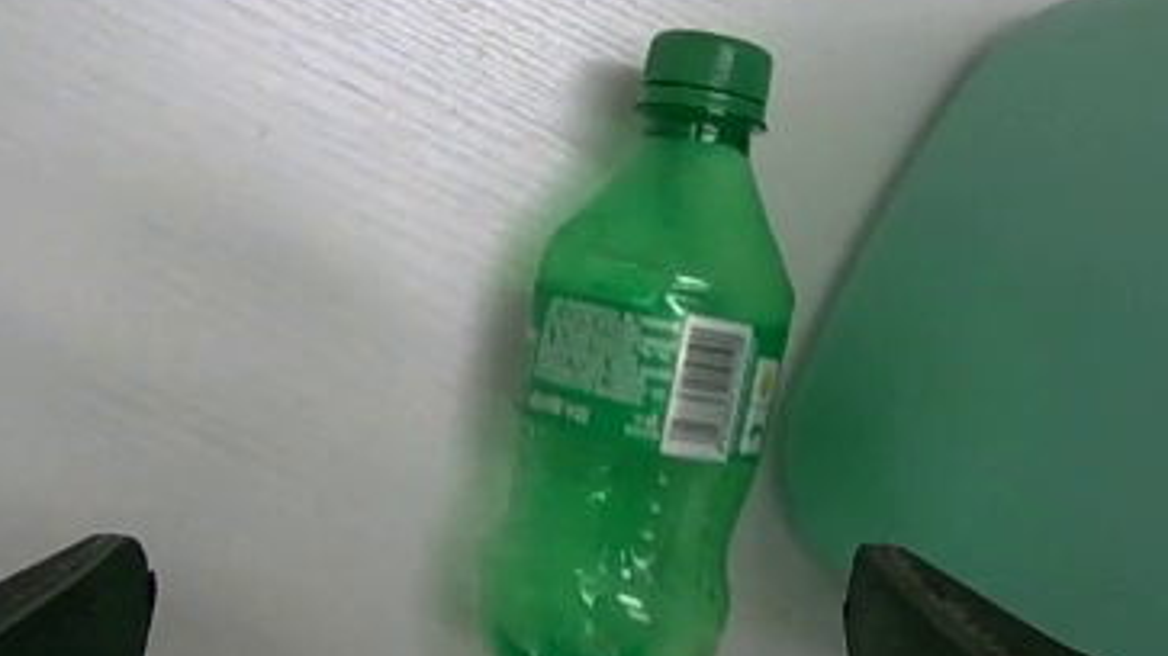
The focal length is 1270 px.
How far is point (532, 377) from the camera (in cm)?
29.4
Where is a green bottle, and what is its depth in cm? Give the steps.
Location: (664, 300)
Opposite edges: (532, 348), (771, 398)
Size in pixels = sqrt((771 - 532)^2 + (398 - 348)^2) = 244 px
Physical size: about 5.6 cm
Distance = focal length * physical size / size in pixels = 1270 * 5.6 / 244 = 29.1 cm
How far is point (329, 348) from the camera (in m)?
0.316
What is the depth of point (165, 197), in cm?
30.0
